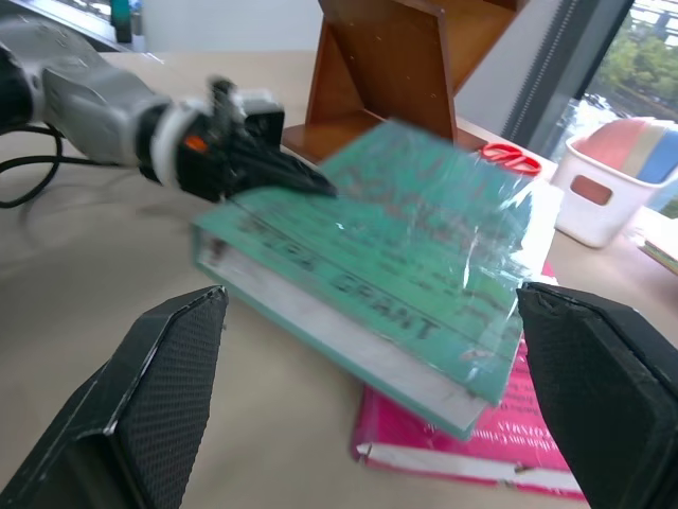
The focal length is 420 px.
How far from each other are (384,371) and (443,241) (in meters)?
0.096

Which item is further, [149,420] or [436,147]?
[436,147]

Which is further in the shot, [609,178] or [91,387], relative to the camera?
[609,178]

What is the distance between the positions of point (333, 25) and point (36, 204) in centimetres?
34.2

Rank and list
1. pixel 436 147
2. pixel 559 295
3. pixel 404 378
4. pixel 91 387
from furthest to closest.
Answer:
pixel 436 147
pixel 404 378
pixel 559 295
pixel 91 387

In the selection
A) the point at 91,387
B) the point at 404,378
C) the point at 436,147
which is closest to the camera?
the point at 91,387

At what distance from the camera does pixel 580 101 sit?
819 millimetres

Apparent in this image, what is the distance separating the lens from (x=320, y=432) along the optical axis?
8.88 inches

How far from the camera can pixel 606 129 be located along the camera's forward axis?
43.8 cm

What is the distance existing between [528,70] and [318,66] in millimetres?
461

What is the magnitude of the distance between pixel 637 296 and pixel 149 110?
1.444 ft

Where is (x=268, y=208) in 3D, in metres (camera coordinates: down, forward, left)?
(-0.028, 0.247, 0.039)

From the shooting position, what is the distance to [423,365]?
0.609 feet

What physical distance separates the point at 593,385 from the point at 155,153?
263 mm

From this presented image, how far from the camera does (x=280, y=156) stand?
0.264 m

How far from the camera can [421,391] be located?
0.189 m

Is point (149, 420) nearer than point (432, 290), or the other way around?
point (149, 420)

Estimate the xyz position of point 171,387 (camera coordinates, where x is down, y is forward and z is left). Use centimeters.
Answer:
(2.2, 7.0, 2.8)

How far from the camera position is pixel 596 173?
401 millimetres

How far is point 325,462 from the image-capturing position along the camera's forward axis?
21.4 centimetres

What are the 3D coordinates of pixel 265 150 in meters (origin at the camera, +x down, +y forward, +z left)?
(-0.067, 0.264, 0.044)

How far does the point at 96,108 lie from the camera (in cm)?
26.4

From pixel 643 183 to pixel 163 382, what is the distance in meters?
0.452
